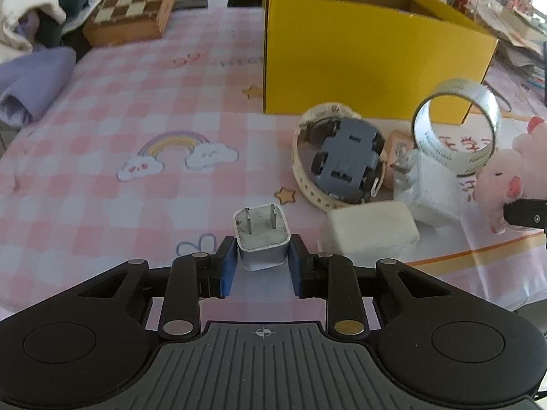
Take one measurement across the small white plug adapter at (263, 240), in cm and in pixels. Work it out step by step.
Physical size ≈ 3.1 cm
Opposite edges: (256, 206), (270, 267)
Size in the image = √((270 − 256)² + (267 − 206)²) = 63 px
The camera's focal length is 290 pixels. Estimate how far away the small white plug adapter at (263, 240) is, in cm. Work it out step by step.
Distance from the camera = focal length × physical size / size in the image = 290 × 3.1 / 63 = 14.3 cm
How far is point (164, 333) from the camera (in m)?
0.058
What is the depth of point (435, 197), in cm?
16.6
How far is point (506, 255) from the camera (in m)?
0.169
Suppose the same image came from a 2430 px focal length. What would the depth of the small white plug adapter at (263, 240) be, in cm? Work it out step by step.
Distance from the camera = focal length × physical size / size in the image = 2430 × 3.1 / 63 = 119.6 cm
